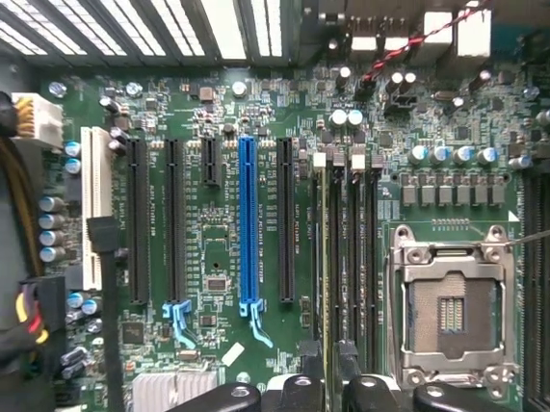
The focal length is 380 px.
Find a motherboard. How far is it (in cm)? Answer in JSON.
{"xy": [306, 196], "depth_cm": 22.0}
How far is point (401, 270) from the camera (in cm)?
22.0
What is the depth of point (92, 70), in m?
0.213
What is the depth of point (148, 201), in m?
0.215
